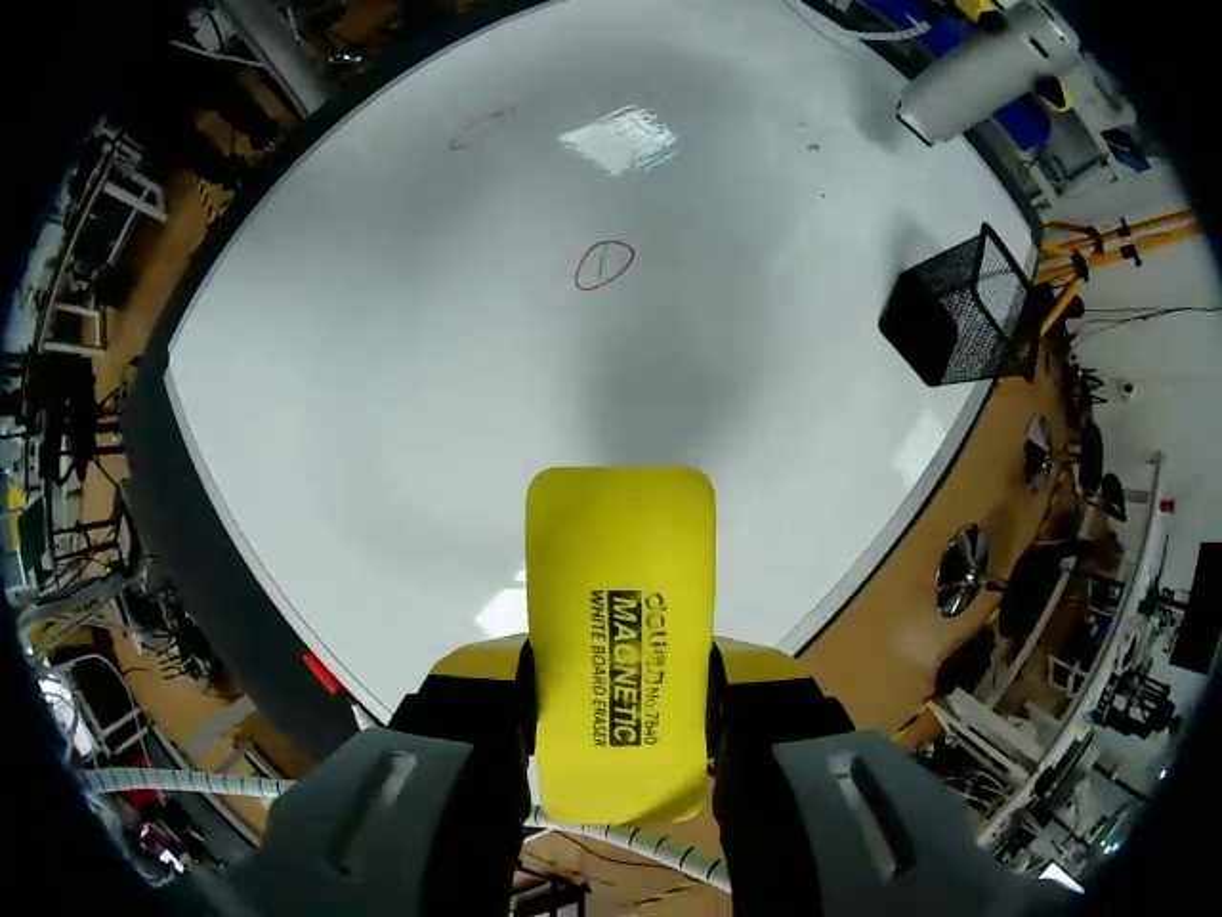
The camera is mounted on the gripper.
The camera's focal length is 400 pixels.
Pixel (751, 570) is 0.0 centimetres above the table.
